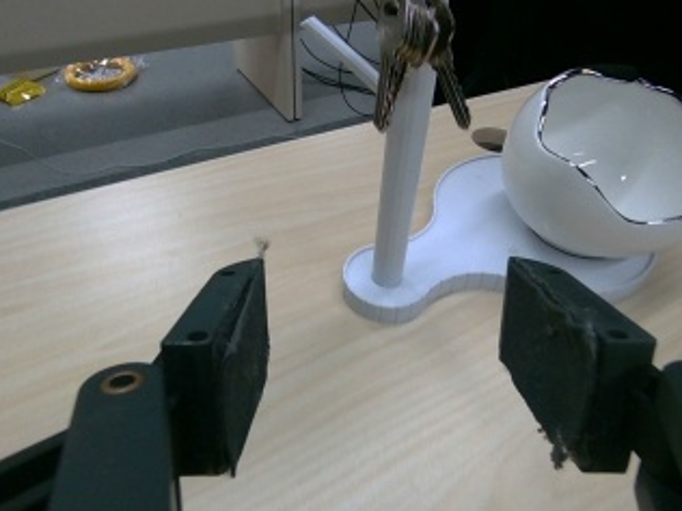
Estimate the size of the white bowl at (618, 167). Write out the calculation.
Real size ≈ 12.5 cm
Edges: (536, 93), (681, 238)
Apparent size = sqrt((681 - 536)^2 + (238 - 93)^2) = 205 px
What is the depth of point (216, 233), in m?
0.351
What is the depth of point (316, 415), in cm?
25.1
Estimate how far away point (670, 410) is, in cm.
6.1
